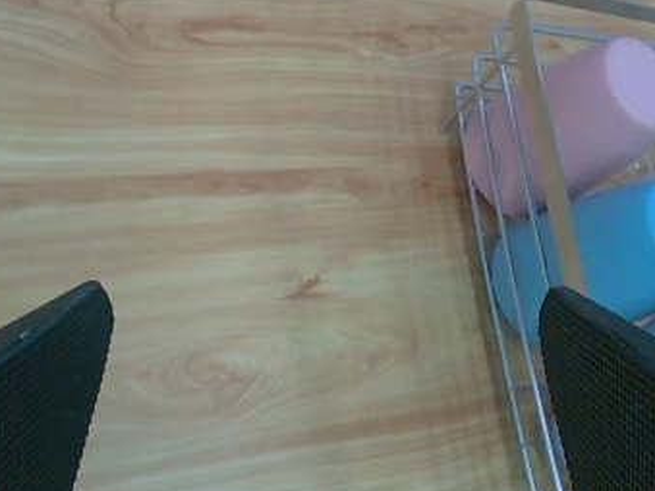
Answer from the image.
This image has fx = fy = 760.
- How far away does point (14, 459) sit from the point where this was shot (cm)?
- It's roughly 10.8 centimetres from the lens.
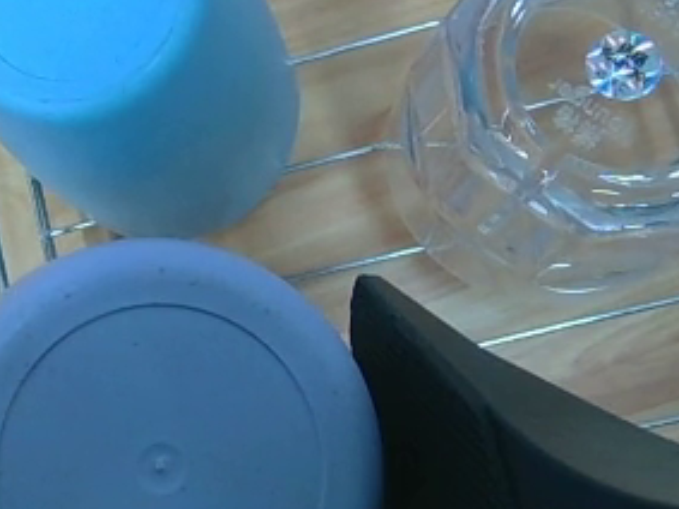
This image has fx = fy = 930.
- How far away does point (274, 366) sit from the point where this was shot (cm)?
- It's roughly 11.1 centimetres from the lens.
